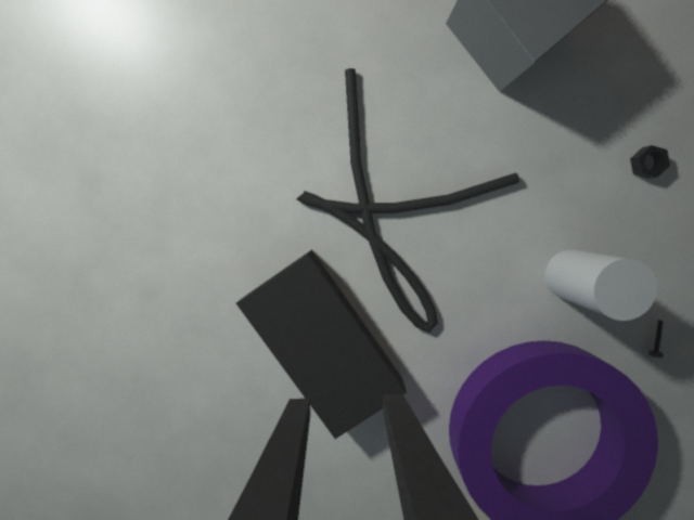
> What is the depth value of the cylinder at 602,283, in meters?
Close to 0.206m.
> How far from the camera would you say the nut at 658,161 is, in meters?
That's 0.247m.
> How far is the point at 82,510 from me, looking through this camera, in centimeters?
It's 27.8cm away.
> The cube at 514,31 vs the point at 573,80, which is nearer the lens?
That would be the cube at 514,31.
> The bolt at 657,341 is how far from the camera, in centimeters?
About 25.7cm.
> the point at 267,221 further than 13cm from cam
Yes.
